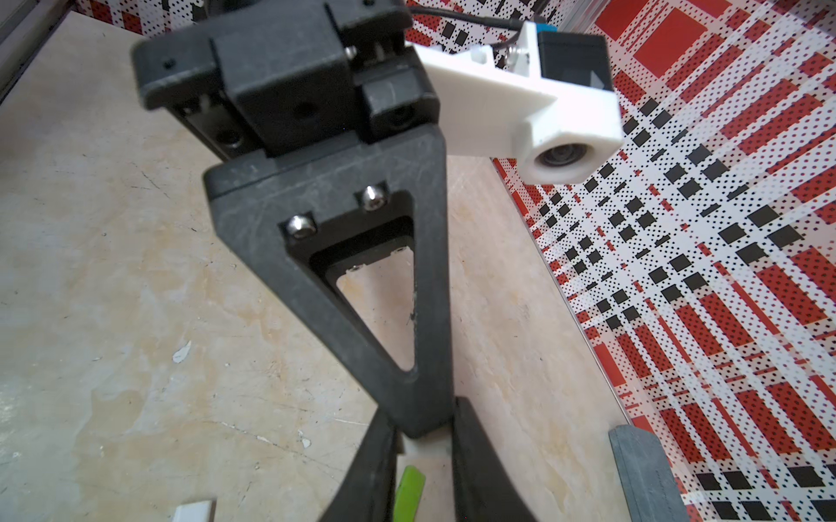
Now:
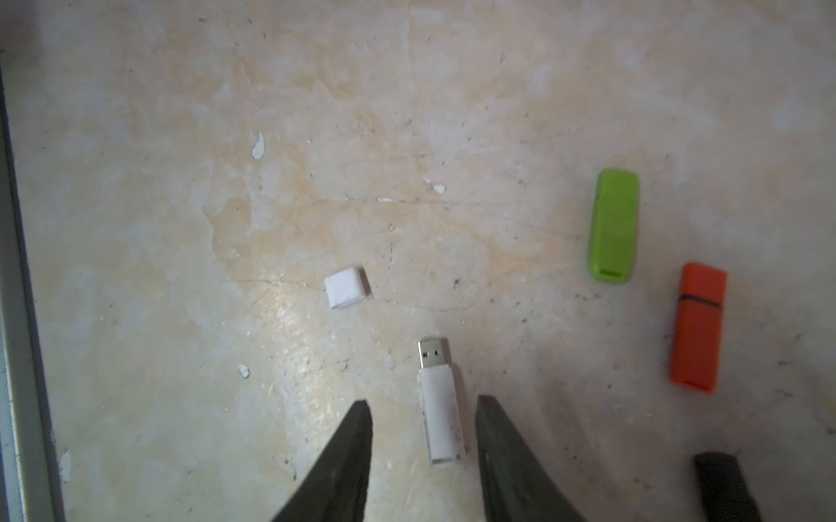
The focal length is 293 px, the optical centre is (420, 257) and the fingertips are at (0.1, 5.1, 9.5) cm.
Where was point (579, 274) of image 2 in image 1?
out of view
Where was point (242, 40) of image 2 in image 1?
[216, 261]
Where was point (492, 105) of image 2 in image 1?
[363, 389]
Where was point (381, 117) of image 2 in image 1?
[289, 368]
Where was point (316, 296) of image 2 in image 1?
[159, 520]
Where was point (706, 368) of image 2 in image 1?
out of view
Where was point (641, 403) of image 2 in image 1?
out of view
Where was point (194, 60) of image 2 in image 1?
[169, 255]
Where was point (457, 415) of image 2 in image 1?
out of view
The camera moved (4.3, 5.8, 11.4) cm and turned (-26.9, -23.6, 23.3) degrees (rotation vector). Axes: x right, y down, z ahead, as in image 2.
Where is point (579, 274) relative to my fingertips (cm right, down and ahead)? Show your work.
Same point in image 1: out of view, so can't triangulate
Depth by eye: about 15.6 cm
Right of the camera = (x - centre x) * depth / focal length = (579 - 420) * 15.6 / 293 = 8.5 cm
Down from the camera = (y - centre y) * depth / focal length = (274 - 257) * 15.6 / 293 = 0.9 cm
Offset = (right, down, depth) - fingertips = (8.5, 0.9, 15.6) - (0.1, 5.1, 9.5) = (8.4, -4.2, 6.1) cm
Is that point where the fingertips would close? no
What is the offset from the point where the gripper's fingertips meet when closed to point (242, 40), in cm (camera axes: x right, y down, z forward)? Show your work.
Same point in image 1: (216, 261)
Lens distortion: small, but non-square pixels can throw off triangulation
Depth by eye: about 20.7 cm
Right of the camera: about -12.7 cm
Down from the camera: about -14.3 cm
Offset = (right, down, depth) - fingertips = (-12.7, -14.3, 20.7) - (0.1, 5.1, 9.5) = (-12.8, -19.4, 11.2) cm
Is that point where the fingertips would close? no
